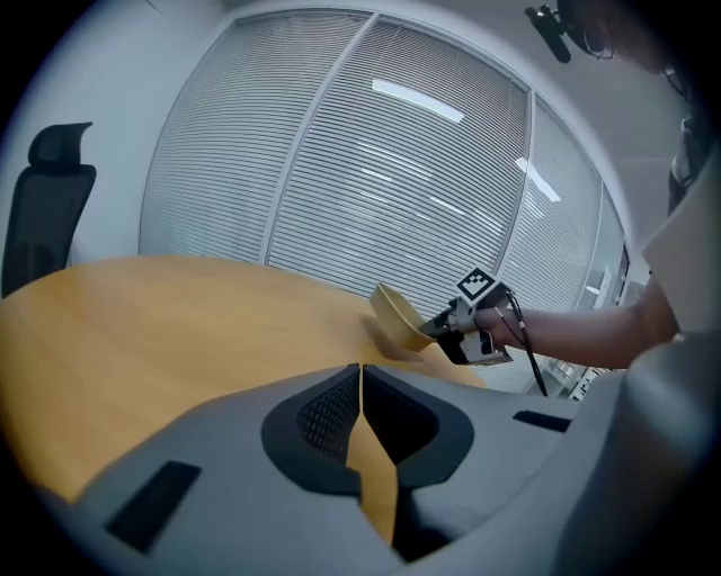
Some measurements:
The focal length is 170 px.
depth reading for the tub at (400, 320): 315 mm.
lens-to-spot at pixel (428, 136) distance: 606 mm.
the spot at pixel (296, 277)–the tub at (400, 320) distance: 466 mm.
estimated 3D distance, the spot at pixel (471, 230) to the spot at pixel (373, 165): 550 mm.
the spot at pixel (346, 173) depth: 644 mm.
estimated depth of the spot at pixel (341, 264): 742 mm.
